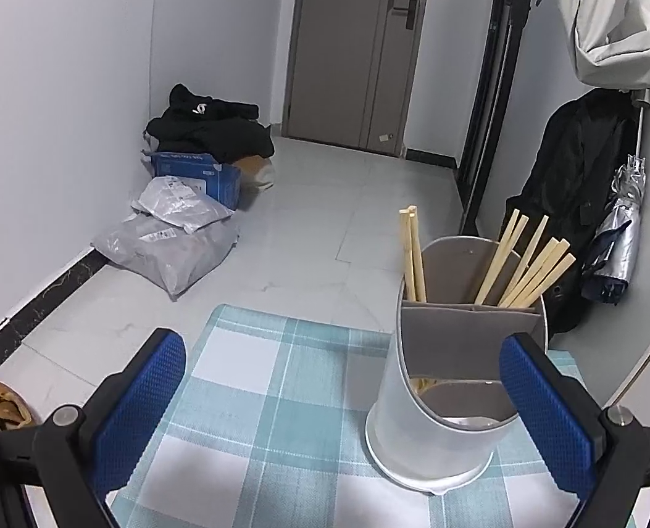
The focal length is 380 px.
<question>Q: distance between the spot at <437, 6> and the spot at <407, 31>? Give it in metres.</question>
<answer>0.27 m</answer>
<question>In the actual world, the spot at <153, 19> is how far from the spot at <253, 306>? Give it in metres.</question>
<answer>1.03 m</answer>
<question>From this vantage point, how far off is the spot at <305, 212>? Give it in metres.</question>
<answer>1.65 m</answer>
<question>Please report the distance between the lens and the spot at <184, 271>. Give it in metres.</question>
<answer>1.05 m</answer>
